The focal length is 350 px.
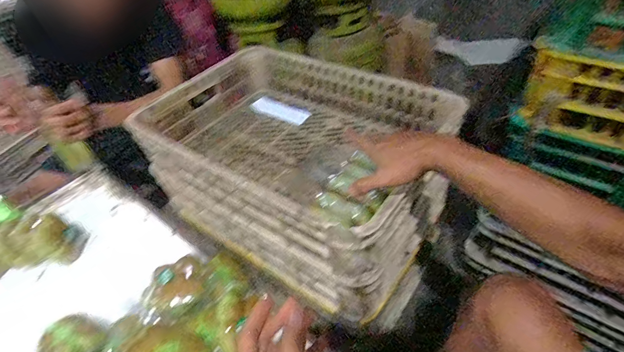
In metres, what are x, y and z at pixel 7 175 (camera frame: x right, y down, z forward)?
(-1.103, -0.001, 1.285)

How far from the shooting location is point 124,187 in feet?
3.61

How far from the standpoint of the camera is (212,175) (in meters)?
0.63

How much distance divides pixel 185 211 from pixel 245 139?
23.4 cm

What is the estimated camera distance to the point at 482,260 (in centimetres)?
89.8

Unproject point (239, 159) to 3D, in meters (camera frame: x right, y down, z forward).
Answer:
(-0.171, -0.038, 0.840)

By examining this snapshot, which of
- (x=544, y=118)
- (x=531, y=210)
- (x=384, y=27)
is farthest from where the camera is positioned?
(x=384, y=27)

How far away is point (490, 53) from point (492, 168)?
851 mm

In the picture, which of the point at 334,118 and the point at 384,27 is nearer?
the point at 334,118

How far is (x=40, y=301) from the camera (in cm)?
86.6

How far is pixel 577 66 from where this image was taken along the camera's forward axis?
0.51m

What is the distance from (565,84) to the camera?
538 mm

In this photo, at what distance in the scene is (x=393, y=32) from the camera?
120.8 cm

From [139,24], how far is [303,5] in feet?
1.63

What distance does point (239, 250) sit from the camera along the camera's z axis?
31.31 inches

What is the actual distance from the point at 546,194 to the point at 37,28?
1.07m

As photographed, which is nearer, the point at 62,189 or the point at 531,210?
the point at 531,210

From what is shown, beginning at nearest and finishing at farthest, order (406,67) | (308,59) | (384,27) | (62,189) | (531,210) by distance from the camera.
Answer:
(531,210), (308,59), (62,189), (384,27), (406,67)

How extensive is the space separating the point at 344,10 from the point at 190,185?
74.3 cm

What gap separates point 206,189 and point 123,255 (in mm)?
399

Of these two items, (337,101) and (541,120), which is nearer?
(541,120)

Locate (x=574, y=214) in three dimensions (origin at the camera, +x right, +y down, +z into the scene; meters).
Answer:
(0.279, 0.041, 0.377)

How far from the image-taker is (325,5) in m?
1.11
